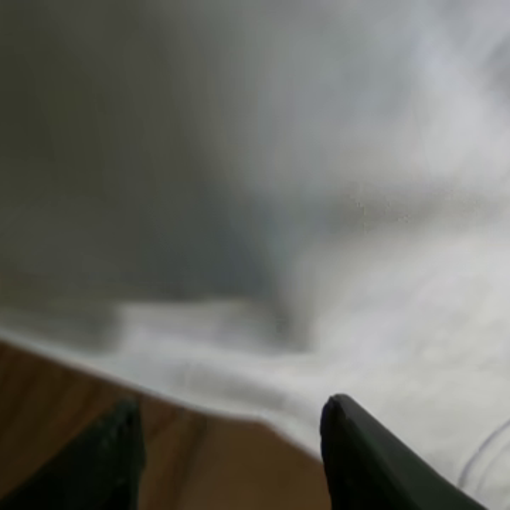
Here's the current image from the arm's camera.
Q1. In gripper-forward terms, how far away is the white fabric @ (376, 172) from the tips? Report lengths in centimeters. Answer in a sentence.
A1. Only counting the approach direction, the white fabric @ (376, 172) is forward of the fingertip plane by 1.4 centimeters.

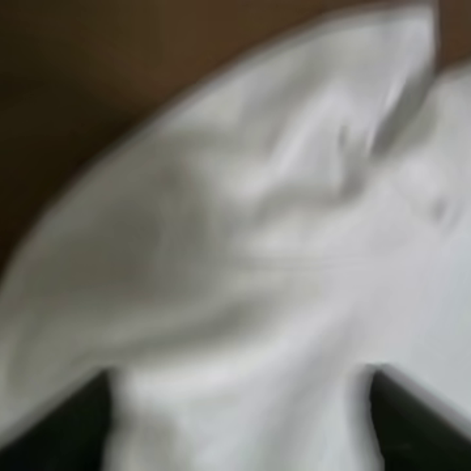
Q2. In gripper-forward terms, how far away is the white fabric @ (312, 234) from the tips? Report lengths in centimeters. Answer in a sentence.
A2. Only counting the approach direction, the white fabric @ (312, 234) is forward of the fingertip plane by 10.2 centimeters.

